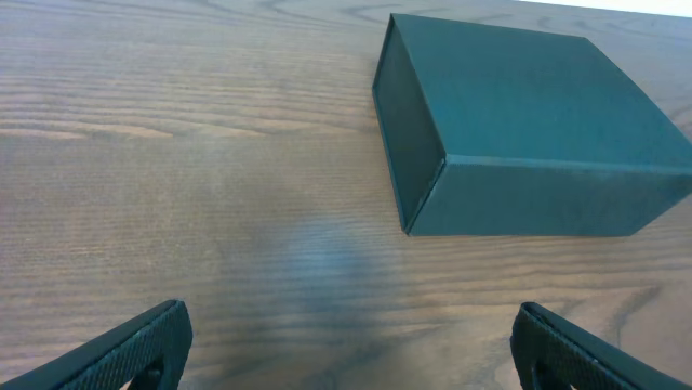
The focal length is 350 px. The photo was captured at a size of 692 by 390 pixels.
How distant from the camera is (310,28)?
43.3cm

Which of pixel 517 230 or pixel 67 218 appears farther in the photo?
pixel 517 230

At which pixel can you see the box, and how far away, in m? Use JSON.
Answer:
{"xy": [530, 141], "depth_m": 0.219}

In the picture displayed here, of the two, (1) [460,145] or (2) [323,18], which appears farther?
(2) [323,18]

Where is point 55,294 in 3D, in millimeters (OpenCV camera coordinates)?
(-166, 56, 196)

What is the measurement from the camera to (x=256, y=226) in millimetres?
245

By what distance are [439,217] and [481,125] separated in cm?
6.7

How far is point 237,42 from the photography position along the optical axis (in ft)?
1.267

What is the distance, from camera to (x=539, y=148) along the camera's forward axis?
216 mm

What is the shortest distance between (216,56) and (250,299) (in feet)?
0.877

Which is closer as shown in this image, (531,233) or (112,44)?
(531,233)

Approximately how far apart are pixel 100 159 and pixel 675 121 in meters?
0.629

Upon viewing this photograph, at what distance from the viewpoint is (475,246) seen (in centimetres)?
26.6

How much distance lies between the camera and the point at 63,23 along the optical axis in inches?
14.04

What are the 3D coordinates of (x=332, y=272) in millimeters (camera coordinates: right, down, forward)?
(-11, 51, 233)

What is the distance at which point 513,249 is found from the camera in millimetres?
270

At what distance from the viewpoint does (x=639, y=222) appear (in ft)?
0.918

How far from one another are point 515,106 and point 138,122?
0.291 meters
